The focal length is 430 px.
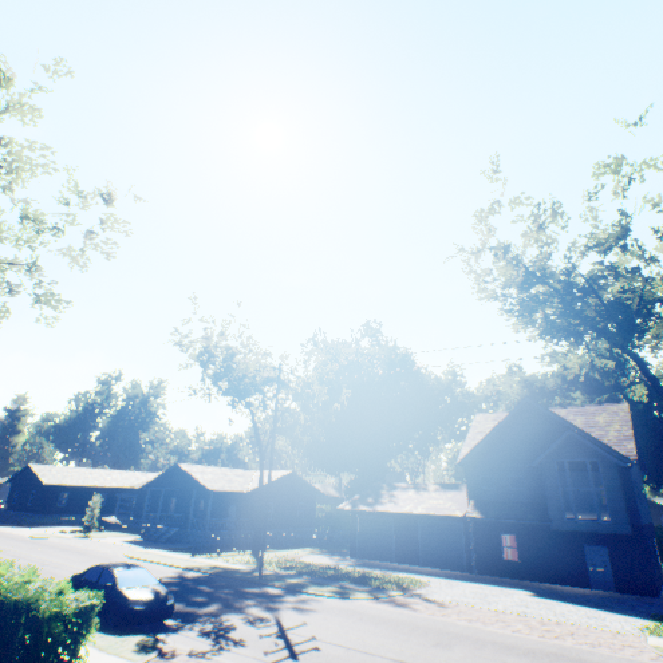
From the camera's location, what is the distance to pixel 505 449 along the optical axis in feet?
101

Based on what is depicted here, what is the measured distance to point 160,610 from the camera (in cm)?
1539

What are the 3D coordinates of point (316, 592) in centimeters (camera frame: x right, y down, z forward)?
(-67, 1239, 2143)

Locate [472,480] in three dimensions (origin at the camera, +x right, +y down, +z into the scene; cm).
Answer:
(1017, 1063, 3158)

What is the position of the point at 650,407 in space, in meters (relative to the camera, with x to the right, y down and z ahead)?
(44.51, 10.56, 60.12)

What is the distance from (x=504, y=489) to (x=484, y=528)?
2.96 meters

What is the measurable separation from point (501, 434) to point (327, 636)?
20.5m

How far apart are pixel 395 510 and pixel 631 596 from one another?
571 inches

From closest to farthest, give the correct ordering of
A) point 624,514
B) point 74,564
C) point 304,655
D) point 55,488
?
point 304,655 → point 624,514 → point 74,564 → point 55,488

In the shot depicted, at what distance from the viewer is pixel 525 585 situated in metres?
26.0

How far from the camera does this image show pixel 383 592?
2201cm

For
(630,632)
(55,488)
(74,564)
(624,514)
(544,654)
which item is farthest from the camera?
(55,488)

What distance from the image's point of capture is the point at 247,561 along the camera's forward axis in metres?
30.4

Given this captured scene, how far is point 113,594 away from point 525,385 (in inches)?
2443

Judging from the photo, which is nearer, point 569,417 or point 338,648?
point 338,648

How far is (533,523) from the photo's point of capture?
27283mm

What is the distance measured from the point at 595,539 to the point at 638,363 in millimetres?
12477

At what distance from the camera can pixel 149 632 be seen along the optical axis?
572 inches

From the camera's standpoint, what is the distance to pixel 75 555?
100 feet

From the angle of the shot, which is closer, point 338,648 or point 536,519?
point 338,648

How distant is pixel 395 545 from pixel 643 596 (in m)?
15.4

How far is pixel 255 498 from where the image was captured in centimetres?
4404

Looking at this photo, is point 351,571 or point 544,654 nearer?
point 544,654
